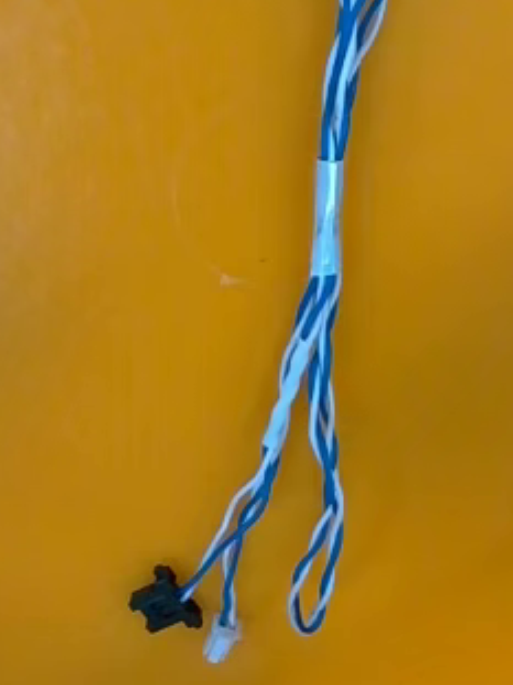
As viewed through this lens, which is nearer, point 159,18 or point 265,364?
point 159,18

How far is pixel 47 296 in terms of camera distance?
0.15 m

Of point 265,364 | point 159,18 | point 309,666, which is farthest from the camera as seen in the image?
point 309,666

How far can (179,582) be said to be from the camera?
6.82 inches

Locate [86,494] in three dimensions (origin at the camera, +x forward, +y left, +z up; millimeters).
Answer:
(166, 31, -28)

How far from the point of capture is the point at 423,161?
0.14 meters

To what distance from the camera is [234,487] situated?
0.544 ft

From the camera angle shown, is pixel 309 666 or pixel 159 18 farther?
pixel 309 666

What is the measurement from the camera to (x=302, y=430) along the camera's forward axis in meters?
0.16

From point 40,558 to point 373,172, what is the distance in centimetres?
9.6

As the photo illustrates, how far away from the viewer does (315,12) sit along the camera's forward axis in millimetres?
136

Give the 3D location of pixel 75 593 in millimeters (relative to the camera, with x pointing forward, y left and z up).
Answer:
(174, 35, -49)

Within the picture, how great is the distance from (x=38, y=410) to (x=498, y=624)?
102 mm

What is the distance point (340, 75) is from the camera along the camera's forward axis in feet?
0.45

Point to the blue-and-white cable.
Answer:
[331, 221]

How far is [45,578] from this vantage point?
0.566 ft

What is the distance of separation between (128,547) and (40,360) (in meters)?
0.04
